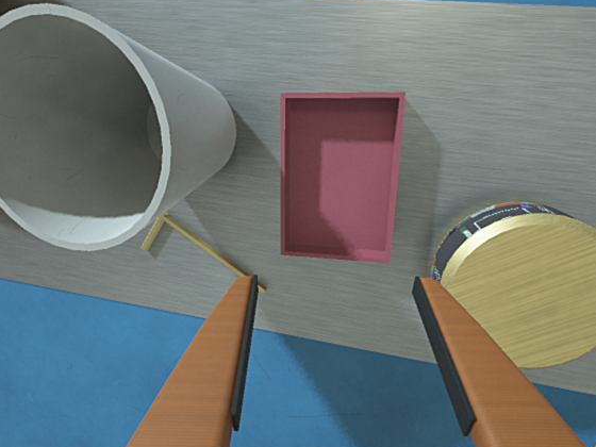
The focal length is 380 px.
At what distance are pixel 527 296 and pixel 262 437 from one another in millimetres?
215

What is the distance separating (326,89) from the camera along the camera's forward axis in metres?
0.212

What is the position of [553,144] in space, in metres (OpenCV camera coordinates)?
(0.132, -0.041, 0.199)

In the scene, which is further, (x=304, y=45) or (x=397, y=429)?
(x=397, y=429)

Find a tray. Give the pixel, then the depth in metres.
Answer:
(340, 174), 0.220 metres

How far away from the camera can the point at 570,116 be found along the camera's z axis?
19.5 cm

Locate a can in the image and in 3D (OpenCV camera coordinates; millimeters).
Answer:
[534, 281], at (114, 28, 185)

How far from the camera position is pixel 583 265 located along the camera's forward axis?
0.179 meters

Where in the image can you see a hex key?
(195, 241)

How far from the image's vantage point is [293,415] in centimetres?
27.6

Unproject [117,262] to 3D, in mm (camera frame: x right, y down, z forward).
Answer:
(-130, 28, 268)

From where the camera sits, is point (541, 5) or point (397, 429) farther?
point (397, 429)

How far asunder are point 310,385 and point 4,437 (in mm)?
308

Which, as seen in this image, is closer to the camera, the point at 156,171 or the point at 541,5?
the point at 541,5

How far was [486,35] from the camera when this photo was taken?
0.192 metres

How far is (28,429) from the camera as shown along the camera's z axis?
334mm

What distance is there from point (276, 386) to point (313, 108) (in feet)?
0.638

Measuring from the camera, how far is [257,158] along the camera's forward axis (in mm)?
229

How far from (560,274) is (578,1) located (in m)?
0.128

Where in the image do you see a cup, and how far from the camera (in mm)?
(86, 127), 190 mm

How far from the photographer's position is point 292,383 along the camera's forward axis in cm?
26.9
